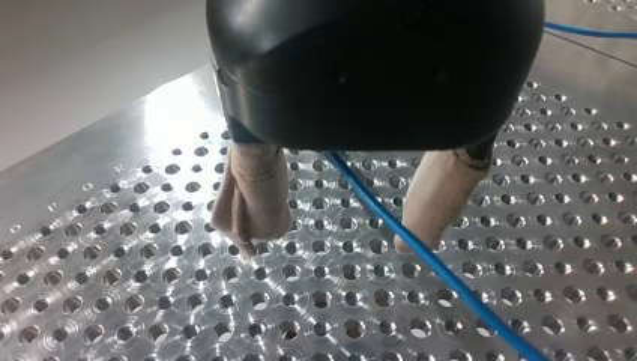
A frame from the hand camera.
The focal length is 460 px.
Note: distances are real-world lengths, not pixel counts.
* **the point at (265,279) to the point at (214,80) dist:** 163 mm
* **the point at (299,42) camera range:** 76 mm
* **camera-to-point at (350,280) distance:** 212 mm
